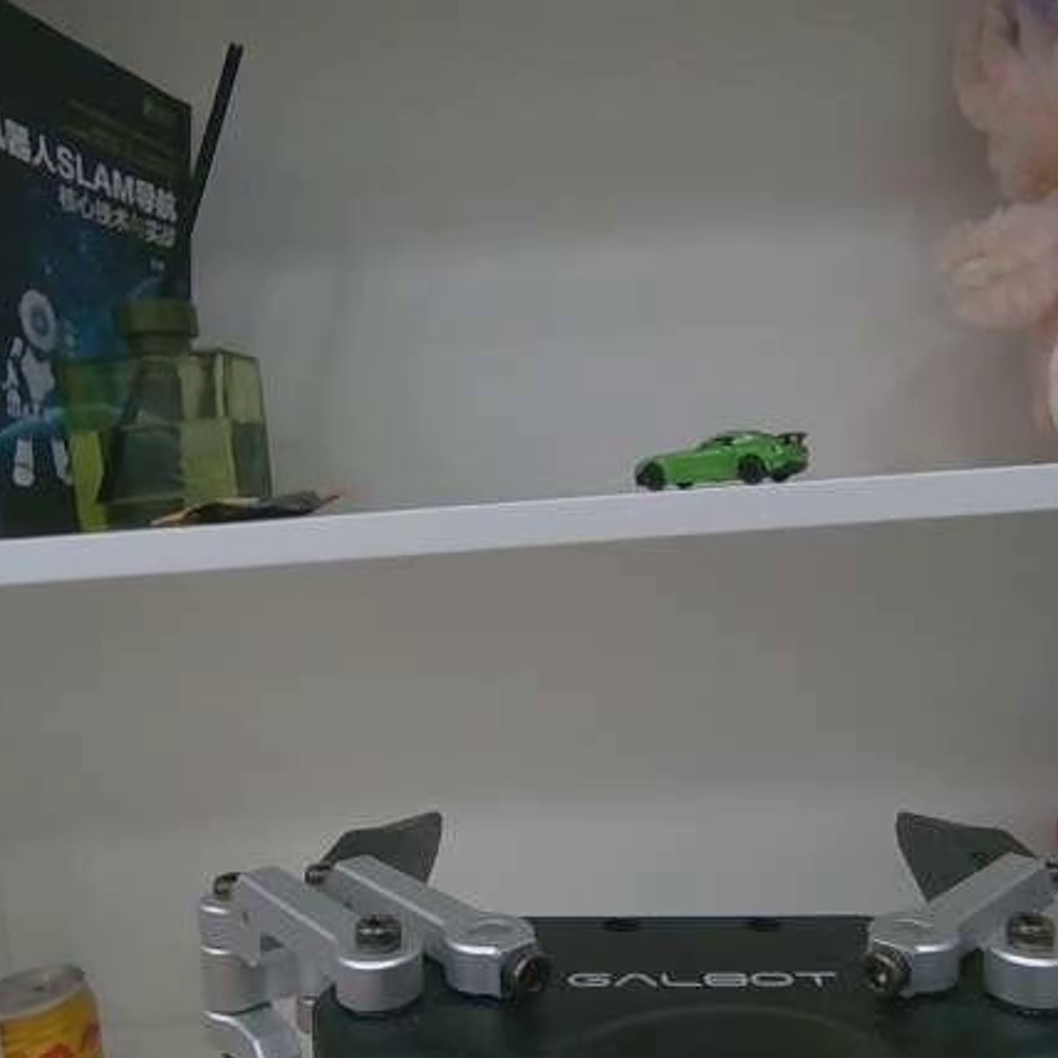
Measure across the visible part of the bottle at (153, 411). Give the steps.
Real size ~ 9.8 cm
Edges: (67, 424), (261, 396)
Size in pixels = sqrt((261 - 67)**2 + (424 - 396)**2) = 196 px
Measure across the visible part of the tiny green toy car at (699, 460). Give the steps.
Real size ~ 7.8 cm
Edges: (639, 465), (807, 453)
Size in pixels = sqrt((807 - 639)**2 + (465 - 453)**2) = 168 px
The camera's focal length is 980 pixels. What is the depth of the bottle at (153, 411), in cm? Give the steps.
Distance = focal length * real size / size in pixels = 980 * 9.8 / 196 = 49.0 cm
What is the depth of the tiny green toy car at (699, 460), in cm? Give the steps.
Distance = focal length * real size / size in pixels = 980 * 7.8 / 168 = 45.5 cm
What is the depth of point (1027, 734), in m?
0.646
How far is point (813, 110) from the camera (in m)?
0.601
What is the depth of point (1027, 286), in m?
0.489
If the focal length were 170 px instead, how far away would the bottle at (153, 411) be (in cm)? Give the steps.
Distance = focal length * real size / size in pixels = 170 * 9.8 / 196 = 8.5 cm
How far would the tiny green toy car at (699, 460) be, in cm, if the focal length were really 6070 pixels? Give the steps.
Distance = focal length * real size / size in pixels = 6070 * 7.8 / 168 = 281.8 cm
